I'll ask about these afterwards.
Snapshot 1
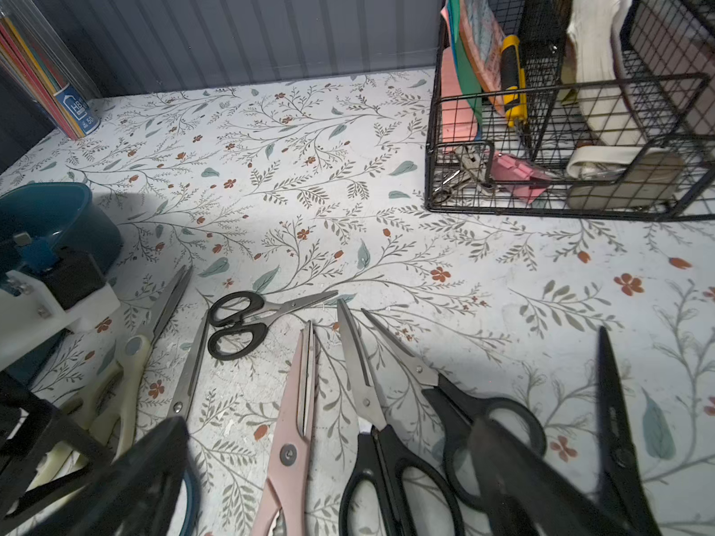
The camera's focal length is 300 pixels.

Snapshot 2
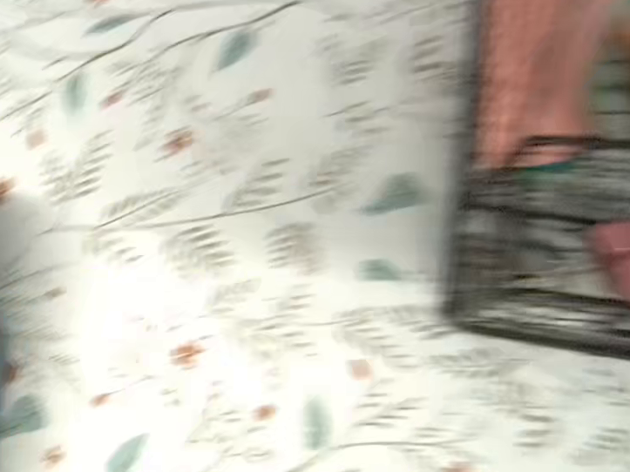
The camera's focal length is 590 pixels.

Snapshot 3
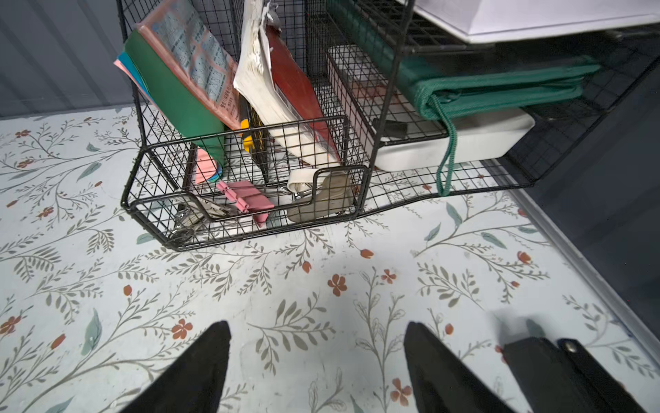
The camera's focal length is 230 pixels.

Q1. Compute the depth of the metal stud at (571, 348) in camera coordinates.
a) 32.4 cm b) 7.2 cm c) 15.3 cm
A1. c)

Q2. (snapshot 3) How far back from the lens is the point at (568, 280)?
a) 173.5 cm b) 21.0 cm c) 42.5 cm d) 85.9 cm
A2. b)

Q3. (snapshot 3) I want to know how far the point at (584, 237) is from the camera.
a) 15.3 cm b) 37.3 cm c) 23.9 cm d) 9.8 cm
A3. c)

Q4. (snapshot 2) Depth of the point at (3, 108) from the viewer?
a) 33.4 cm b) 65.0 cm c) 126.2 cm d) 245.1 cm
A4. a)

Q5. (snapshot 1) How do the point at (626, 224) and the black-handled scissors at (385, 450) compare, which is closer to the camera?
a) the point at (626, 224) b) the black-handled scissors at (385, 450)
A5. b)

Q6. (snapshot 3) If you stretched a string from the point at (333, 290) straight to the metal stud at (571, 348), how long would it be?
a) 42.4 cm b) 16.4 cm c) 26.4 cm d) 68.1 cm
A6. b)

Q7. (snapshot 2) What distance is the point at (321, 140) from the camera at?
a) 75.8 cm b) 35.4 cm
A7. b)

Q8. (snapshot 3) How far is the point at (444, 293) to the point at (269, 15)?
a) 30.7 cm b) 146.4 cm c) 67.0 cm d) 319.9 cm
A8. a)

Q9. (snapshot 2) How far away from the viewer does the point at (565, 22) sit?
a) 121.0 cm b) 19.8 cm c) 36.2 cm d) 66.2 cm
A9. c)

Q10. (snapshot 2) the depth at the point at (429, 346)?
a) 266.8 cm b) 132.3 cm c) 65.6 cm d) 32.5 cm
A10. d)

